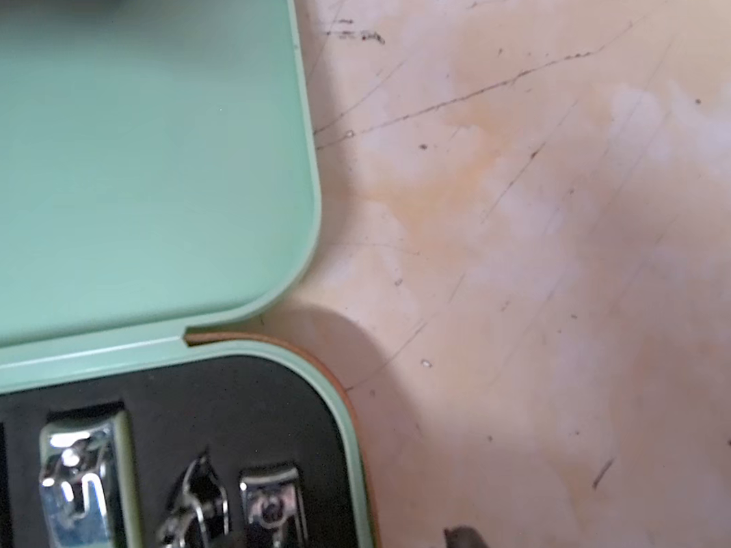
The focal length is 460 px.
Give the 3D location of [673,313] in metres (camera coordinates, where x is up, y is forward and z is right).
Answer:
(-0.010, 0.123, 0.079)

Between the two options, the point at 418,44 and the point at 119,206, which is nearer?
the point at 119,206

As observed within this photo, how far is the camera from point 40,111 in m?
0.112

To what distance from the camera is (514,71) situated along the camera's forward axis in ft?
0.435

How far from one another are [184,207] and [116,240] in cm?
1.8

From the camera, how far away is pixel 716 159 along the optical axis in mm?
131

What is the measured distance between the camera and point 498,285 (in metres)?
0.122

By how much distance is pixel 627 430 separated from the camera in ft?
0.386

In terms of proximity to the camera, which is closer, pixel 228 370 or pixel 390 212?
pixel 228 370

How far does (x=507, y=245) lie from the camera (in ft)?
0.407

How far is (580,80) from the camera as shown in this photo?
133 millimetres

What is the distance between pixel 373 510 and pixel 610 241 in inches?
3.47

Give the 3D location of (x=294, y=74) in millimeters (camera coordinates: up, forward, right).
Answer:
(48, 122, -19)

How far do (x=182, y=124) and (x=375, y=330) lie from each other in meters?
0.068

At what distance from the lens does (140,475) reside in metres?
0.097

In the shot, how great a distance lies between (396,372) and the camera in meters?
0.117

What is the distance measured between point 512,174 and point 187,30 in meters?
0.092

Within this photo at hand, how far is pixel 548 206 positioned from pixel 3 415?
0.140 m

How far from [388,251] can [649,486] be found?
85 mm

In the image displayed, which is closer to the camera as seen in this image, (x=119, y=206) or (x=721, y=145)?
(x=119, y=206)

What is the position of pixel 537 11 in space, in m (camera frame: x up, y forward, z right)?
(0.067, 0.136, 0.047)
